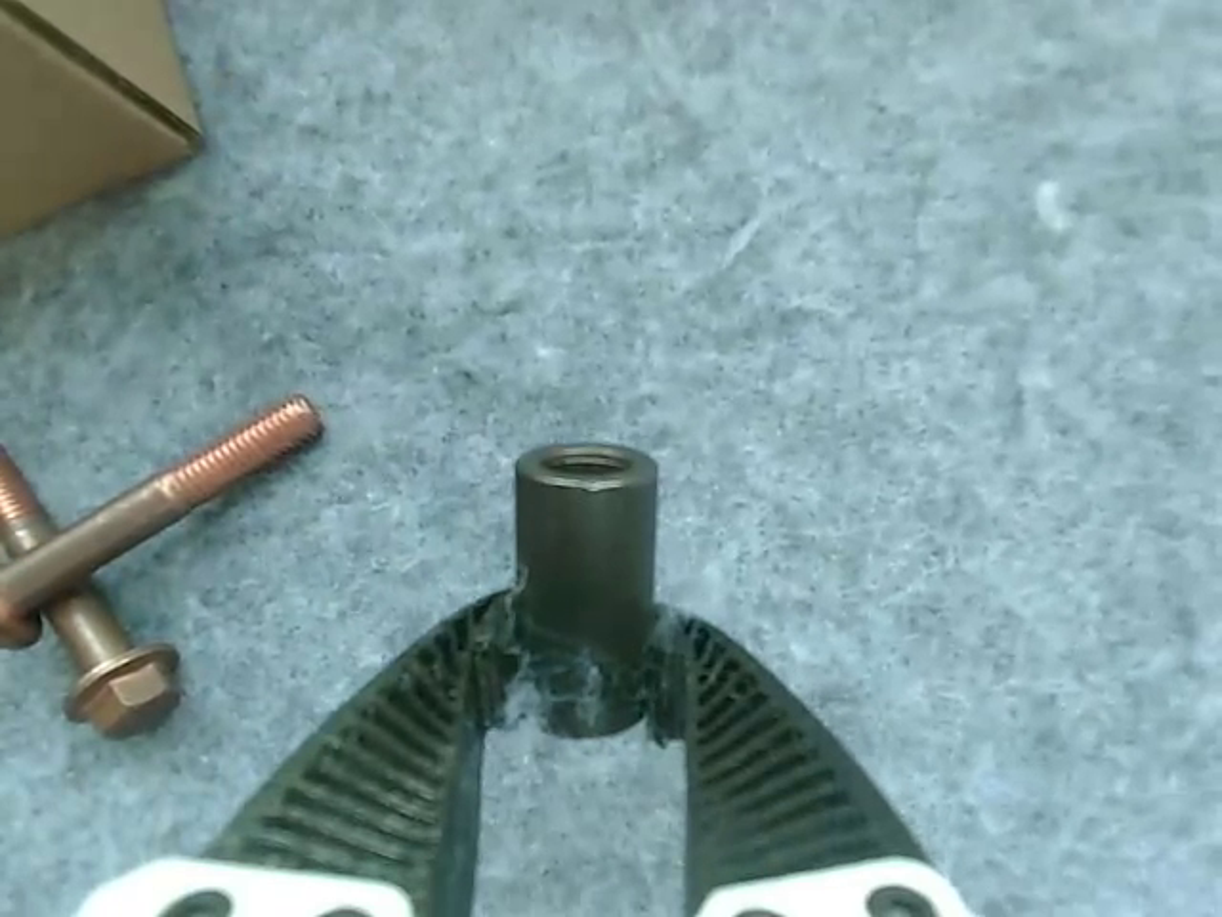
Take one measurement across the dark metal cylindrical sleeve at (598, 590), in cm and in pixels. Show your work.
True size ≈ 1.8 cm
Opposite edges: (518, 590), (653, 590)
Apparent size = 653 - 518 = 135 px
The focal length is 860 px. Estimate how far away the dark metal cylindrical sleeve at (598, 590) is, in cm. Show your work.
Distance = focal length · true size / apparent size = 860 · 1.8 / 135 = 11.5 cm
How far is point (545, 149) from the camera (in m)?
0.168
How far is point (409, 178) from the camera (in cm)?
17.2
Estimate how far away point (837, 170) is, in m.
0.159
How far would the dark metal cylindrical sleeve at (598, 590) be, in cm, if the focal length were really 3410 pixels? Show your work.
Distance = focal length · true size / apparent size = 3410 · 1.8 / 135 = 45.5 cm
